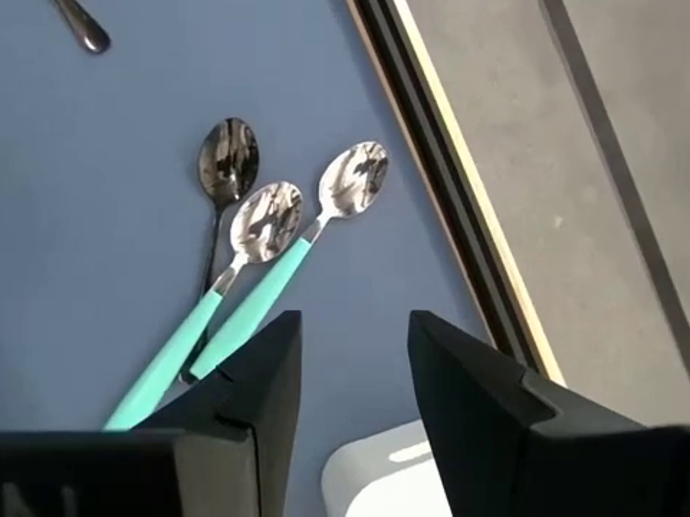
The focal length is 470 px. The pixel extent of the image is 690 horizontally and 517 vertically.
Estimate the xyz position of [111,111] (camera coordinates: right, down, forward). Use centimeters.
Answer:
(-15.1, -9.5, 29.5)

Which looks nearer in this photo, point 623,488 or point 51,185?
point 623,488

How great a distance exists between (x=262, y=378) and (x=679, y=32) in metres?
2.038

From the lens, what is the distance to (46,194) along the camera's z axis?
279 mm

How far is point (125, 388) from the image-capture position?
0.280m

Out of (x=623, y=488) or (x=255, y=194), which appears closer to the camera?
(x=623, y=488)

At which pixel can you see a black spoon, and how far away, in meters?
(224, 158), 0.296 meters

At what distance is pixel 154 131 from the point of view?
301 mm

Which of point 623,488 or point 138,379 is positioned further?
point 138,379

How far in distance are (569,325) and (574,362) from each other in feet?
0.338

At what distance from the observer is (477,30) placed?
4.440 feet

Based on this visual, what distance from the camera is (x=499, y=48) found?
1.369 m

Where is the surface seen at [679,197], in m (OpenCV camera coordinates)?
(1.057, -0.193, 1.524)

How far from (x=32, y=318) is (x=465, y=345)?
27.9cm

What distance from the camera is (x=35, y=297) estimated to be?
271mm

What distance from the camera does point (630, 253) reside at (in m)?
1.436

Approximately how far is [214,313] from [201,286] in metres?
0.020

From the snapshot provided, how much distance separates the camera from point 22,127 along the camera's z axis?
0.279 metres
